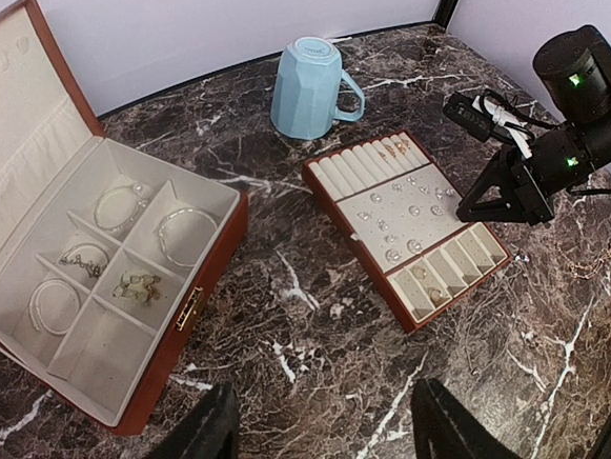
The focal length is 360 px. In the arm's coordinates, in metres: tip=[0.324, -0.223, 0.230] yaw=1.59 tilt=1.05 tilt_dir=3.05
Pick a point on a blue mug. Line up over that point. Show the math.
Blue mug: pixel (304, 111)
Going straight down, the gripper lands at: (280, 421)
Gap right in the image: about 0.009 m
Gap up in the image: about 0.323 m
Image right, in the arm's axes = (cos(yaw), sin(yaw)) = (cos(1.59), sin(1.59)) = (-0.019, 1.000)
Image up, in the arm's axes = (-sin(yaw), cos(yaw)) = (-1.000, -0.019)
Move = gap right * image right + gap up * image up = 0.009 * (-0.019, 1.000) + 0.323 * (-1.000, -0.019) = (-0.323, 0.003) m
Target = tip + move = (0.324, -0.223) + (-0.323, 0.003) = (0.001, -0.220) m
Distance to move = sqrt((-0.323)^2 + 0.003^2) = 0.323 m
Already lined up (within 0.02 m)? 0.323 >= 0.02, so no
